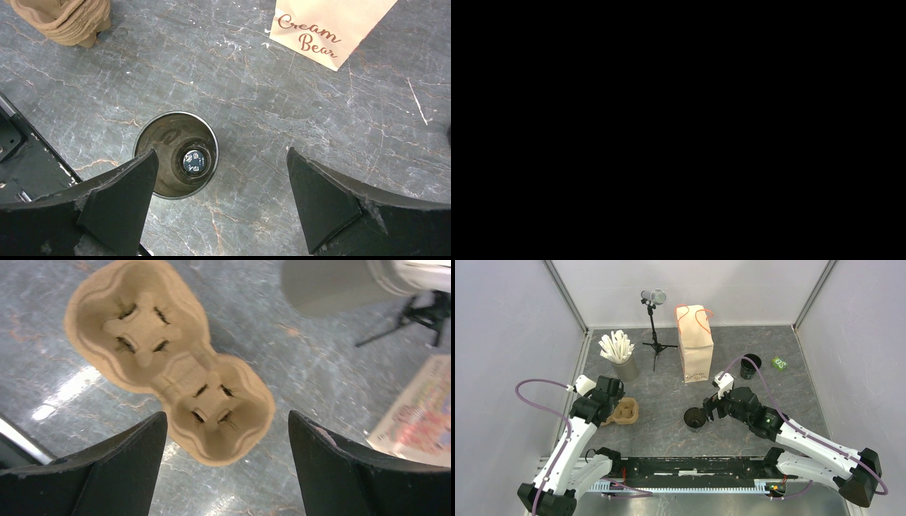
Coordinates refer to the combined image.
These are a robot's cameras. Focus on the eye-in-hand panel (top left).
quick check: the black cup at (176, 154) left or right of the tool tip
Left.
Compute the depth of the black cup at (176, 154) in camera coordinates.
~30.2 cm.
